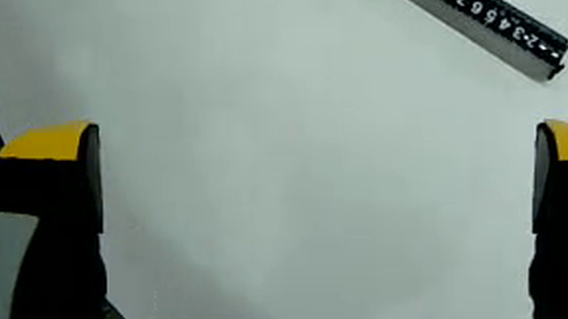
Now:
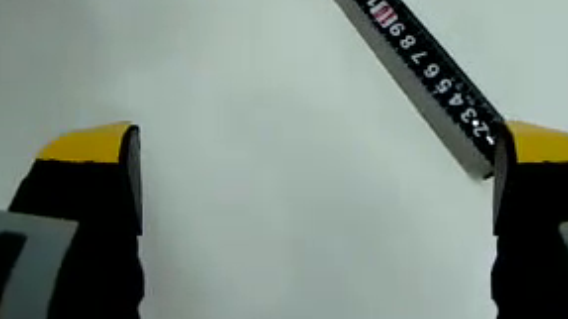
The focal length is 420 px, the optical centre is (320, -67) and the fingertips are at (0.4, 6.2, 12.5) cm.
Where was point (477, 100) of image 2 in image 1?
[521, 18]
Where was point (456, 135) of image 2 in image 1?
[512, 52]
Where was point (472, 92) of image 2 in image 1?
[514, 13]
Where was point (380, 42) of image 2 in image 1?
out of view
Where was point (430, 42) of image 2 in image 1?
out of view
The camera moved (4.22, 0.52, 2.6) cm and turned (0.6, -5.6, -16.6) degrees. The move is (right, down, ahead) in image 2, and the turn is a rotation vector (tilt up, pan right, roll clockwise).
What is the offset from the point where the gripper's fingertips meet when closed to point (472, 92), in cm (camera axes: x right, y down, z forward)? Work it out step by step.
Match in image 1: (514, 13)
Lens distortion: too large to triangulate
Depth by eye ~ 18.7 cm
Right of the camera ~ 7.5 cm
Down from the camera ~ 7.8 cm
From the fingertips = (right, down, depth) - fingertips = (7.5, 7.8, 18.7) - (0.4, 6.2, 12.5) = (7.1, 1.6, 6.2) cm
Between the fingers? no
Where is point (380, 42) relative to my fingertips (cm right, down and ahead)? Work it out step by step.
Match in image 1: out of view, so can't triangulate
Depth by eye ~ 21.2 cm
Right of the camera ~ 3.2 cm
Down from the camera ~ 5.7 cm
From the fingertips = (right, down, depth) - fingertips = (3.2, 5.7, 21.2) - (0.4, 6.2, 12.5) = (2.8, -0.5, 8.7) cm
Between the fingers? no
